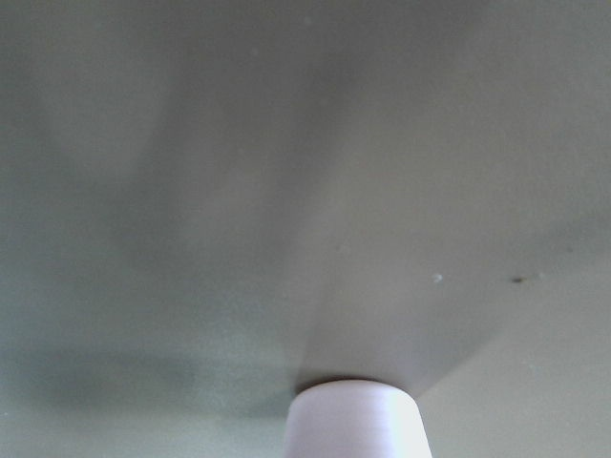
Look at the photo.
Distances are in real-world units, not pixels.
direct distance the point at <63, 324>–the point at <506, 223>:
152 millimetres
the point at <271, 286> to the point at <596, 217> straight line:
91 millimetres
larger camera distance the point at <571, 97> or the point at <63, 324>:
the point at <63, 324>
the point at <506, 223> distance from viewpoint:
115 millimetres
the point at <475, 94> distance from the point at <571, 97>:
19 millimetres
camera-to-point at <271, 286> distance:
138 millimetres
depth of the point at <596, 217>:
112 millimetres
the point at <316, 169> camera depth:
103 millimetres
